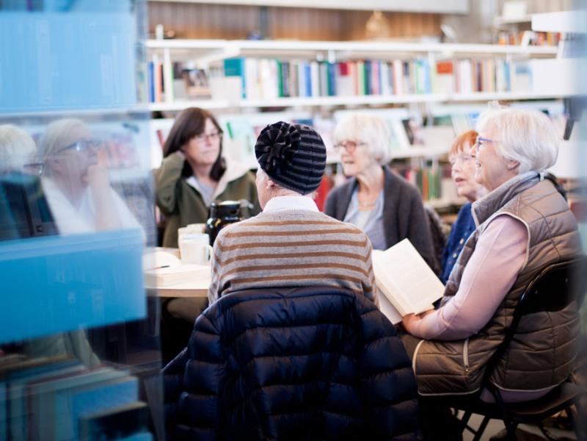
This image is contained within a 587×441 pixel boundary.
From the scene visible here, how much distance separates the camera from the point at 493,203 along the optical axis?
8.23ft

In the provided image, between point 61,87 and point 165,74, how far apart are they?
3950 mm

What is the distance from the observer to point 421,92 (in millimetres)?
6652

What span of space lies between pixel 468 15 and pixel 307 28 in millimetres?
1918

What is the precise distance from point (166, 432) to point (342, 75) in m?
4.60

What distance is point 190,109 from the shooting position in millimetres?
4059

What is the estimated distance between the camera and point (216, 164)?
4.08m

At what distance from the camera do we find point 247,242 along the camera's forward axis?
2.04 metres

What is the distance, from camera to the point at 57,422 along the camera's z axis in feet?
4.80

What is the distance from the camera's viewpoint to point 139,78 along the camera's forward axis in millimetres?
1427

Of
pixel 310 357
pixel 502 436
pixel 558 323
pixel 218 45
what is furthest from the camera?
pixel 218 45

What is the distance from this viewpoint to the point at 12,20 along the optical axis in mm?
1359

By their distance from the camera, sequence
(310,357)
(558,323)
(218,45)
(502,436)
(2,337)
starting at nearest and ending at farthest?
(2,337) < (310,357) < (558,323) < (502,436) < (218,45)

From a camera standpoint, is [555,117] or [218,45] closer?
[218,45]

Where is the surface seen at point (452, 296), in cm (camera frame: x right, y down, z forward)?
(53, 25, 253)

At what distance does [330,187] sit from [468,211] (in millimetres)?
2704

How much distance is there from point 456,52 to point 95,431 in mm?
6208

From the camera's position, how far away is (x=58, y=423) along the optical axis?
1.46 meters

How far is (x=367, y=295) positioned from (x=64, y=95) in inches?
41.1

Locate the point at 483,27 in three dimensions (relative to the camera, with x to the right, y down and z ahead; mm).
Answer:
(2212, -2246, 8914)

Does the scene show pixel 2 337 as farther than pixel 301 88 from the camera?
No

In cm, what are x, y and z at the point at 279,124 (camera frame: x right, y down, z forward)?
(-4, -27, 216)

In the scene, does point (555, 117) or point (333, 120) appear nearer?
point (333, 120)
